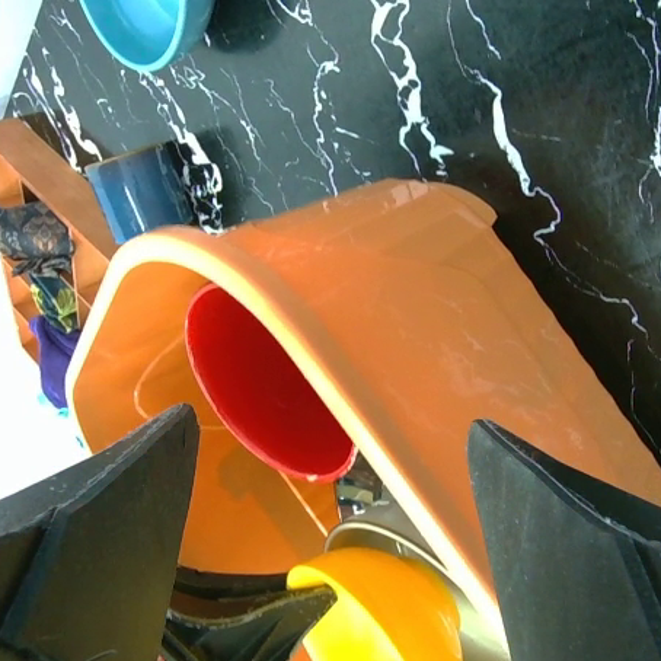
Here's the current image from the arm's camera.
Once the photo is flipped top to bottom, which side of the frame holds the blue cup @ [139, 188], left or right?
left
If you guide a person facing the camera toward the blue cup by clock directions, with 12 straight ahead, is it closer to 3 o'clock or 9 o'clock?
3 o'clock
